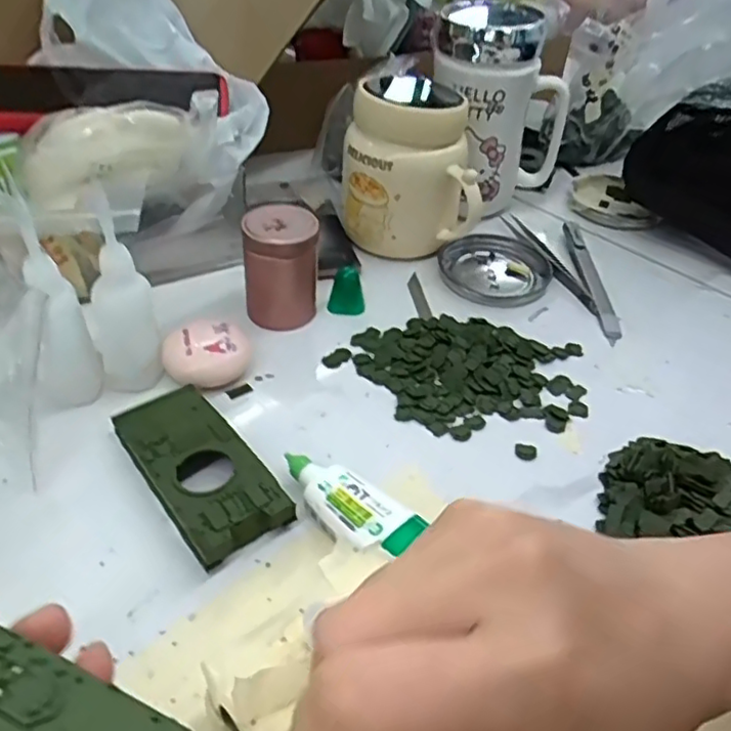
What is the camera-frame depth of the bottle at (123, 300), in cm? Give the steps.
Edge pixels: (96, 182), (135, 392)
Physical span across the line of sight ≈ 11.1 cm
Span in pixels = √((135 − 96)² + (392 − 182)²) = 214 px
Focal length ≈ 660 px
Depth = focal length × physical span / span in pixels = 660 × 11.1 / 214 = 34.2 cm
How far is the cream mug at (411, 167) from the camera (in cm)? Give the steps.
Edge pixels: (409, 74), (409, 259)
Physical span across the line of sight ≈ 13.1 cm
Span in pixels = 259 − 74 = 185 px
Depth = focal length × physical span / span in pixels = 660 × 13.1 / 185 = 46.7 cm
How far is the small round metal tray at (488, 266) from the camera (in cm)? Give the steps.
Edge pixels: (437, 255), (552, 275)
Physical span across the line of sight ≈ 8.5 cm
Span in pixels = √((552 − 437)² + (275 − 255)²) = 117 px
Depth = focal length × physical span / span in pixels = 660 × 8.5 / 117 = 47.9 cm
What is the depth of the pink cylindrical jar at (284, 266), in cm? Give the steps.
Edge pixels: (279, 202), (279, 331)
Physical span across the line of sight ≈ 7.8 cm
Span in pixels = 331 − 202 = 129 px
Depth = focal length × physical span / span in pixels = 660 × 7.8 / 129 = 39.9 cm
